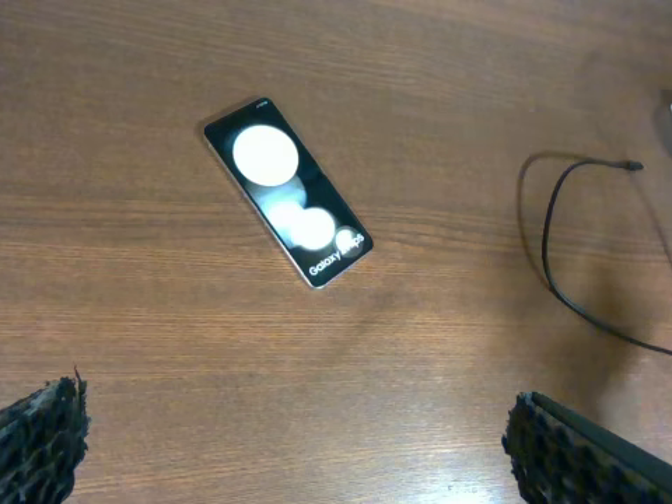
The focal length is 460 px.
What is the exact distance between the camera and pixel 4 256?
30.2 centimetres

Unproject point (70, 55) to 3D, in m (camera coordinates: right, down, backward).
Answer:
(-0.218, -0.162, -0.357)

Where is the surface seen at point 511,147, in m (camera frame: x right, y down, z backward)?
(0.186, -0.111, -0.496)

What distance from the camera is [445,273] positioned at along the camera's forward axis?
1.390 feet

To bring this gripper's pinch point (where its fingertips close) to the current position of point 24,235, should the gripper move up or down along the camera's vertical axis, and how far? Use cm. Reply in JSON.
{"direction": "up", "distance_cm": 4.6}

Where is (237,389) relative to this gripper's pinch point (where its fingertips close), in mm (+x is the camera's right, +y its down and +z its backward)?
(-66, 68, -238)

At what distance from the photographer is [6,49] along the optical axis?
1.116ft

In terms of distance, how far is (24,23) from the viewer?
1.151 feet

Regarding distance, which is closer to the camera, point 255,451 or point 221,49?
point 255,451

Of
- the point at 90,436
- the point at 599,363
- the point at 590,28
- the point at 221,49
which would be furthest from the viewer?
the point at 590,28

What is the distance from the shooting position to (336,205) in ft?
1.311

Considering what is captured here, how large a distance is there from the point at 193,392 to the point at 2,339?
133mm

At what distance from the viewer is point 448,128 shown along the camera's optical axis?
1.553ft

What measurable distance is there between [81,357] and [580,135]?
0.554 m

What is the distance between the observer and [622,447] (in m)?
0.073

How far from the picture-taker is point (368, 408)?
364 mm

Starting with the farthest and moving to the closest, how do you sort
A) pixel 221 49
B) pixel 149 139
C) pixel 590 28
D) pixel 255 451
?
pixel 590 28 → pixel 221 49 → pixel 149 139 → pixel 255 451

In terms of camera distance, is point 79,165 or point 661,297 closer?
point 79,165

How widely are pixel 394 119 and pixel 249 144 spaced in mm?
152

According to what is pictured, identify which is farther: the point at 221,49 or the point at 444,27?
the point at 444,27

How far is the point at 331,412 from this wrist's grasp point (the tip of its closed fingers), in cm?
27.3

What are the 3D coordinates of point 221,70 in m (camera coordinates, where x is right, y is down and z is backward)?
(-0.103, -0.163, -0.401)

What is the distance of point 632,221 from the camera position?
52.8cm

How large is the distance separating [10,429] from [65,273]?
0.927ft

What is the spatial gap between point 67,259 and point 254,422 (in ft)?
0.591

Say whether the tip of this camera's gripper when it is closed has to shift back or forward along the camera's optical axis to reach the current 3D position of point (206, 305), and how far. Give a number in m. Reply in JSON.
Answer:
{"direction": "forward", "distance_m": 0.247}
